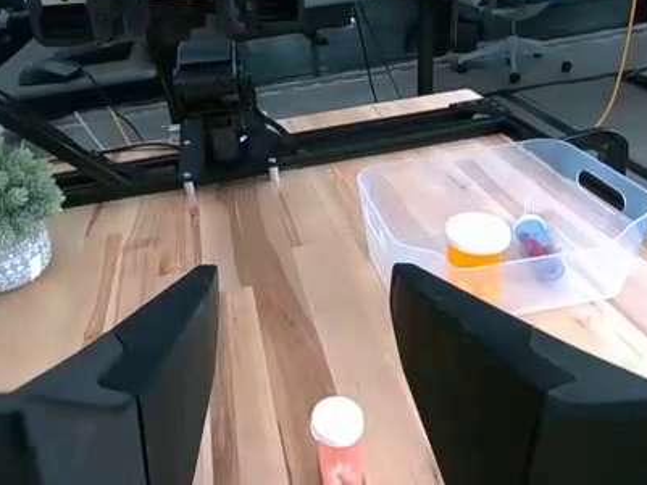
Input: Determine whether the white cap seen at (336, 426) is narrower than 0.011 m. Reply YES or NO.
Output: NO
